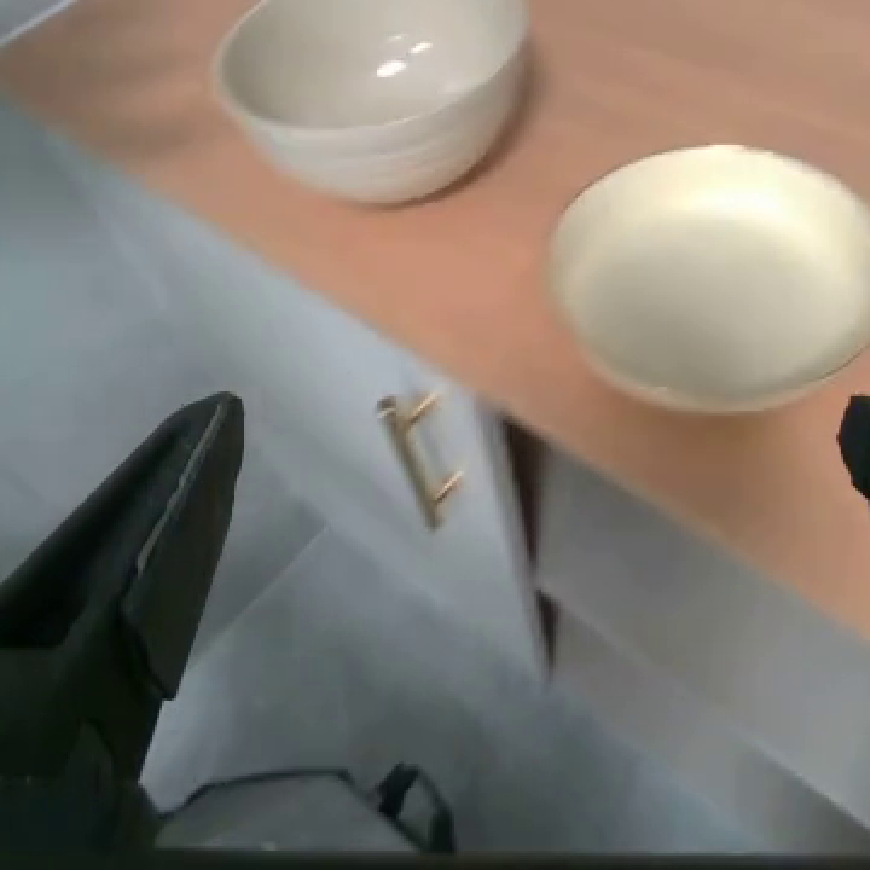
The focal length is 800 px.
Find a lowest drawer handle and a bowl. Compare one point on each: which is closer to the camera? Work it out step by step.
Lowest drawer handle: at (426, 491), depth ≈ 56.1 cm
Bowl: at (721, 257), depth ≈ 37.1 cm
Depths: 37.1 < 56.1
Answer: bowl
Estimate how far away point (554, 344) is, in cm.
36.8
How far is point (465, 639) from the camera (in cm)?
105.6
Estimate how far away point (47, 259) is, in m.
0.710
